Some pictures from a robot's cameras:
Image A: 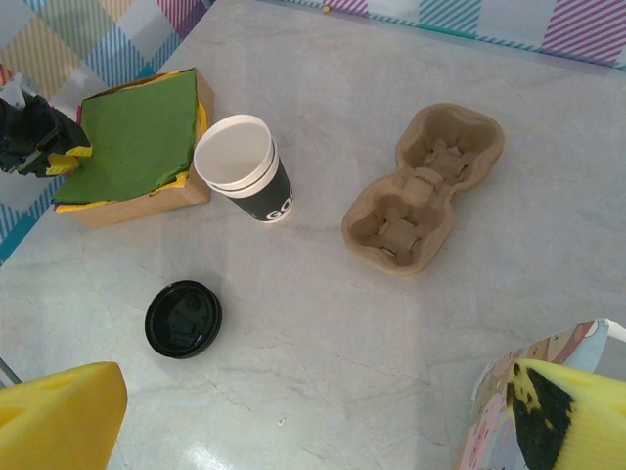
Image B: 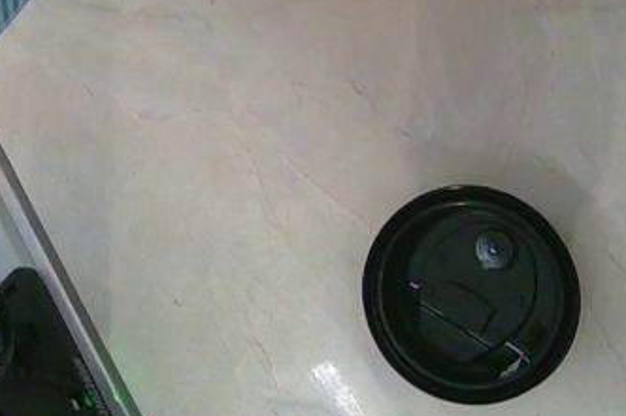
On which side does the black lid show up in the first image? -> Left
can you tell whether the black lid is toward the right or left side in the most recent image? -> Right
